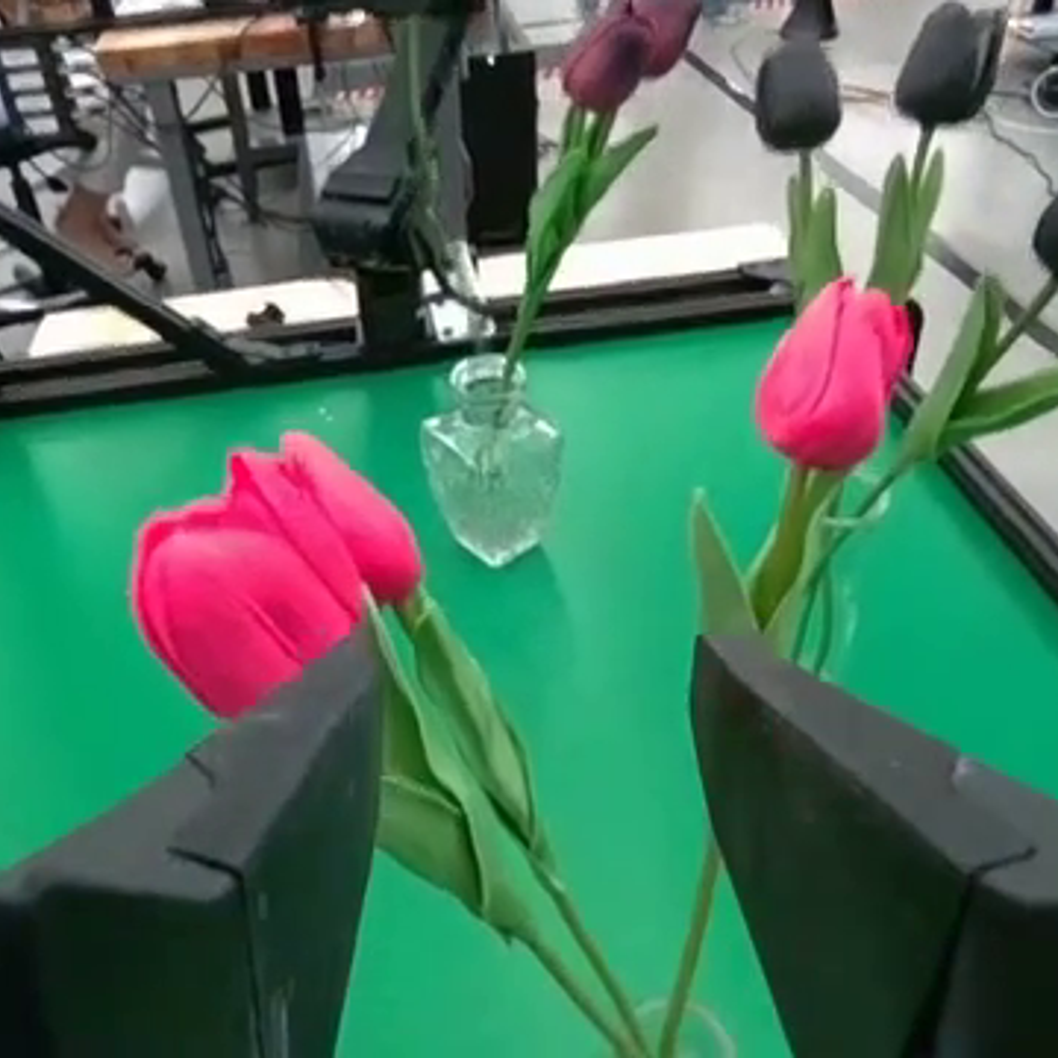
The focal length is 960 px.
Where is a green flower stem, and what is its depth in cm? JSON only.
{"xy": [539, 944], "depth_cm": 24.8}
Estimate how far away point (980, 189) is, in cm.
289.9
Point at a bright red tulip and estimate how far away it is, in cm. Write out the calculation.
Location: (839, 362)
Opposite edges: (802, 462), (861, 293)
Size in pixels = sqrt((861 - 802)^2 + (462 - 293)^2) = 179 px
Physical size ≈ 4.3 cm
Depth = focal length * physical size / size in pixels = 960 * 4.3 / 179 = 23.1 cm
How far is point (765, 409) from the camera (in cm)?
24.3
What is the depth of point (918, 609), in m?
0.561
